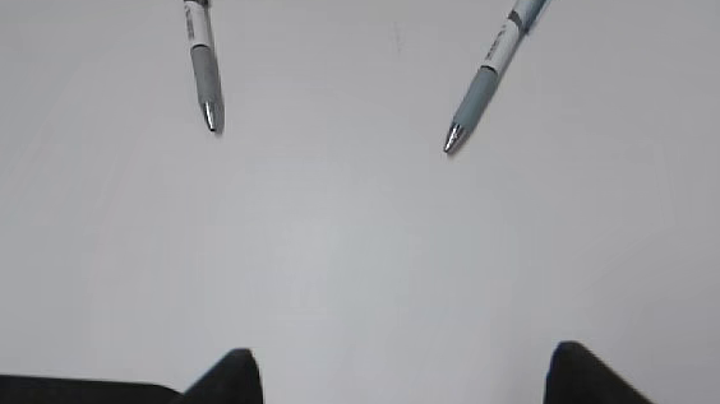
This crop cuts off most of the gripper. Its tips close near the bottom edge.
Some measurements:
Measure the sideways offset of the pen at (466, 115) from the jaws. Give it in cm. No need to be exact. 4 centimetres to the right
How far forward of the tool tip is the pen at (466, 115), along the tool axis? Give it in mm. 244 millimetres
